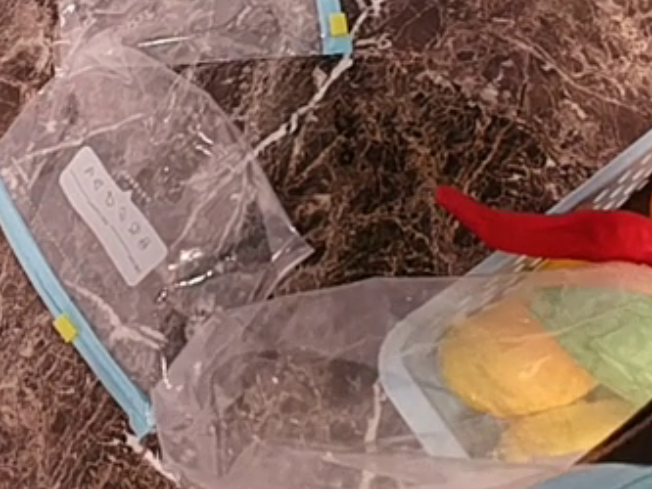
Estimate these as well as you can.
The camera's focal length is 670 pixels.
The point at <651, 286> is how far from the camera? No need to be exact. Say it as you would aloud. Nine inches
What is the depth value of the point at <478, 317>? No need to be exact. Say it as you would aloud. Ten inches
Roughly how far is the point at <75, 186> from the point at <286, 405> in the actual scene? No need to be exact. Say it as you would aloud. Seven inches
Judge whether the point at <75, 186> lies more than 9 inches away from the camera. Write 1 for yes and 0 for no. 1
How much distance separates the camera from the point at <61, 155>? No need to be exact. Say it as you would aloud. Fourteen inches
Range to the point at <112, 200>? No need to be exact. Say it as you would aloud. Fourteen inches
Does the point at <594, 88> fall at a range of less than 27 inches from the camera? Write 1 for yes and 0 for no. 1
